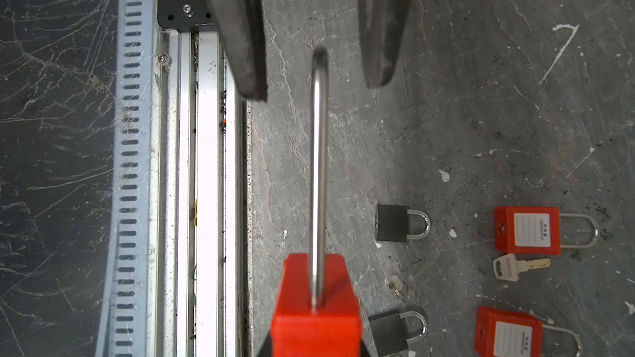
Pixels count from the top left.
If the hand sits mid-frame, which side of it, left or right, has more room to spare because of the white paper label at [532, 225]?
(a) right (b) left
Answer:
(b)
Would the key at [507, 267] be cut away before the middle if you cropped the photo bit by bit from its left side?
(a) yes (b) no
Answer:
(b)
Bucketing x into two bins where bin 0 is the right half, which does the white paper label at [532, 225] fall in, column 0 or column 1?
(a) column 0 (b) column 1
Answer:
(a)
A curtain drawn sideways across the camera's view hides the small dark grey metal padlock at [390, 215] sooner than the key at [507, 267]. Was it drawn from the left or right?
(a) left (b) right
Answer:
(a)
